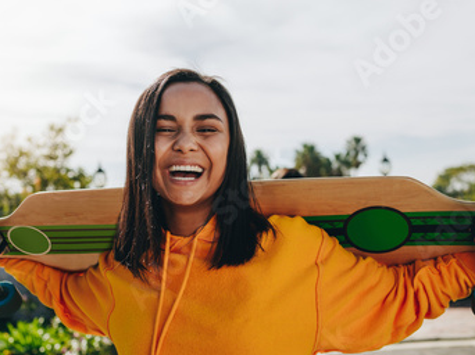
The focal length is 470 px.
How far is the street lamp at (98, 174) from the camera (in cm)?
729.3
